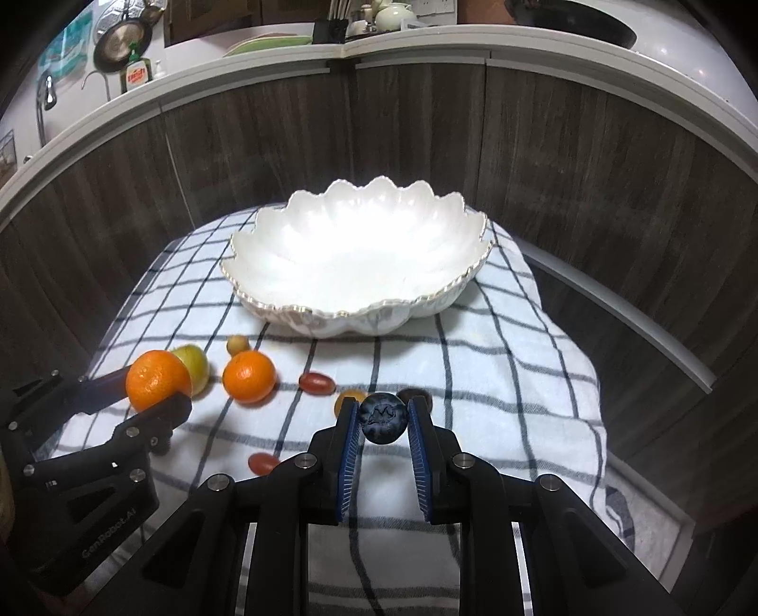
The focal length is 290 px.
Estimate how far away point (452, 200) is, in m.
0.33
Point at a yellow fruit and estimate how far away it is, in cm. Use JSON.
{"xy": [193, 358], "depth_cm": 21.3}
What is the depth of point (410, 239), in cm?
37.0
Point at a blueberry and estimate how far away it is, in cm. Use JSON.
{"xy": [383, 413], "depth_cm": 11.3}
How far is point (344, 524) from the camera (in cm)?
15.7
